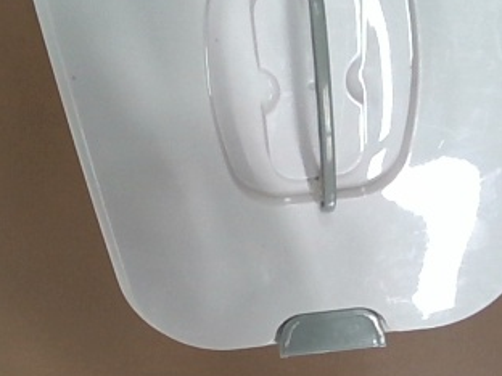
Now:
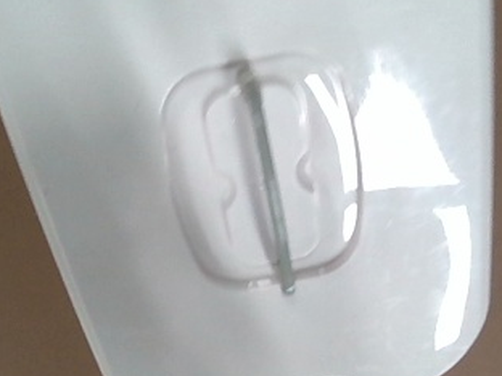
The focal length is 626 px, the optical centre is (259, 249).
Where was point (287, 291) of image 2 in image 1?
[325, 210]
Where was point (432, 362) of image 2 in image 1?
[465, 299]
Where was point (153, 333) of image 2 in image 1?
[177, 245]
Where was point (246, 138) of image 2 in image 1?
[297, 35]
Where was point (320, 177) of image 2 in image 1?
[372, 86]
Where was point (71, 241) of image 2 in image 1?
[97, 138]
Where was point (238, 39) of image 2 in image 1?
out of view
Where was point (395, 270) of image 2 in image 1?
[439, 197]
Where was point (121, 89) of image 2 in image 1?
out of view
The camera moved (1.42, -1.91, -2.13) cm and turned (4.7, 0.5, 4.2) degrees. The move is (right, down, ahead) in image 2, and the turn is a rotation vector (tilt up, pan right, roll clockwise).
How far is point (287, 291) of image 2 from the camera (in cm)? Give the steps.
Match in image 1: (325, 210)
Lens distortion: small
Without the rotation = (325, 210) rotated by (-4.7, -0.5, -4.2) degrees = (318, 257)
Disparity in y = 257 − 291 = -34 px
Pixels from centre = 257 − 249 = 8 px
Depth = (focal length × move down − pixels from centre × move ahead) / disparity = (626 × (-1.91) − 8 × (-2.13)) / (-34) = (-1195.66 − (-17.04)) / (-34) = -1178.62 / (-34) = 34.7 cm
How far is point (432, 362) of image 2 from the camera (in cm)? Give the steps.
Match in image 1: (465, 299)
Lens distortion: small
Without the rotation = (465, 299) rotated by (-4.7, -0.5, -4.2) degrees = (466, 336)
Disparity in x = 466 − 432 = 34 px
Pixels from centre = 466 − 259 = 207 px
Depth = (focal length × move right − pixels from centre × move ahead) / disparity = (626 × 1.42 − 207 × (-2.13)) / 34 = (888.92 − (-440.91)) / 34 = 1329.83 / 34 = 39.1 cm
